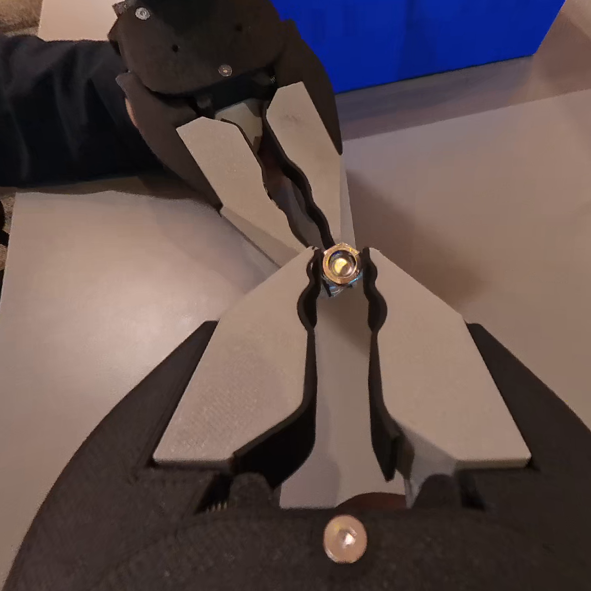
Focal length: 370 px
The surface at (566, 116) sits 275 millimeters from the camera.
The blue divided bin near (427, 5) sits 252 millimeters from the camera.
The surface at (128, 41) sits 169 millimeters from the camera.
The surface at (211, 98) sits 174 millimeters from the camera.
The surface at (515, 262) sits 233 millimeters from the camera.
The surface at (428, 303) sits 98 millimeters from the camera.
